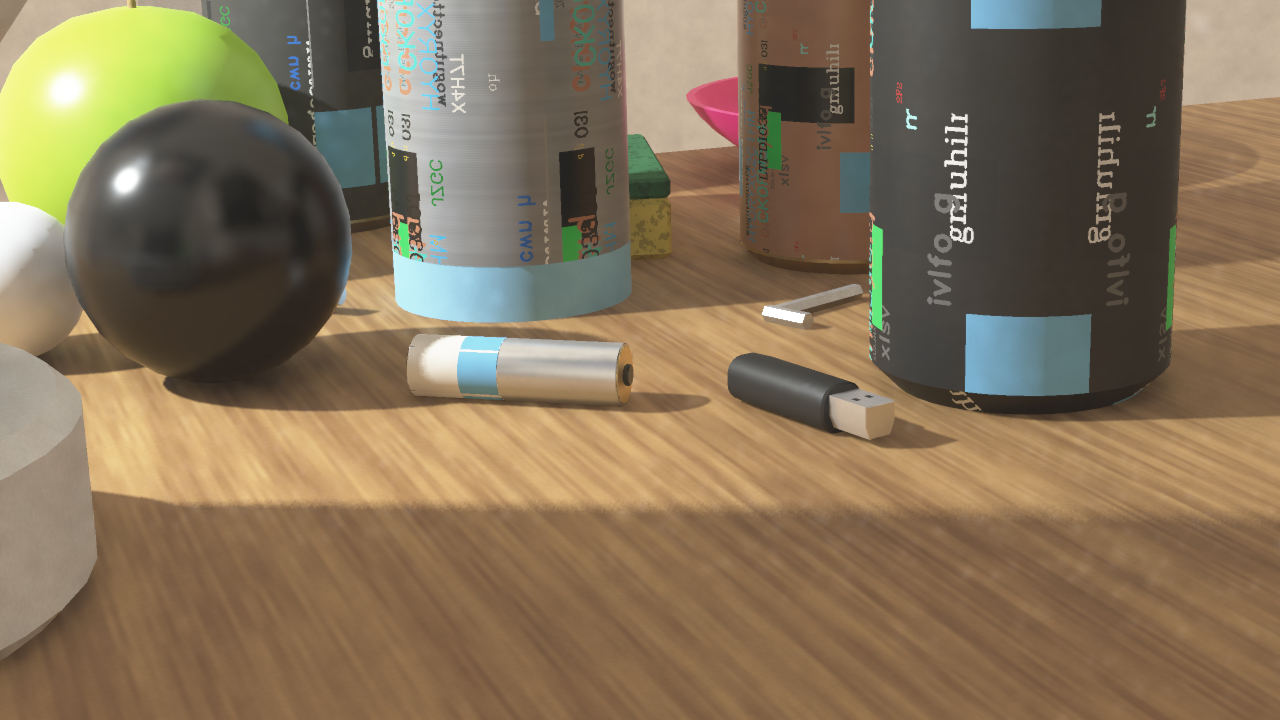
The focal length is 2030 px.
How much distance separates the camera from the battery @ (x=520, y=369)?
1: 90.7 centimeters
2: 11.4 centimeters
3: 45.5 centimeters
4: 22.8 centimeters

3

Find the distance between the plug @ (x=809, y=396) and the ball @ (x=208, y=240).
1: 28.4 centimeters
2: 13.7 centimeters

2

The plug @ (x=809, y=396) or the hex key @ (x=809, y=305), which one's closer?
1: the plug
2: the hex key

1

